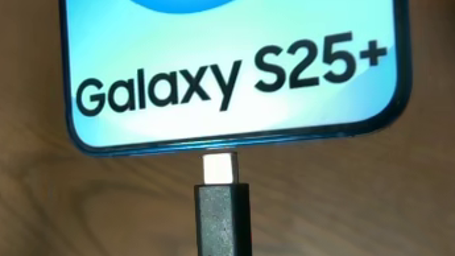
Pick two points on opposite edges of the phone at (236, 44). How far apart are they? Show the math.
True size ≈ 6.5 cm
Edge pixels: (63, 52), (408, 37)
Size in the image = √((408 − 63)² + (52 − 37)²) = 345 px
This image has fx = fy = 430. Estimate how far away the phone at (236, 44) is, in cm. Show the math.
Distance from the camera = focal length × true size / size in the image = 430 × 6.5 / 345 = 8.1 cm
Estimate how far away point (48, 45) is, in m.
0.43
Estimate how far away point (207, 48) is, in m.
0.08
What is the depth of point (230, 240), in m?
0.09
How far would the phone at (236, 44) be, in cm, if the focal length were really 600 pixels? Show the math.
Distance from the camera = focal length × true size / size in the image = 600 × 6.5 / 345 = 11.3 cm
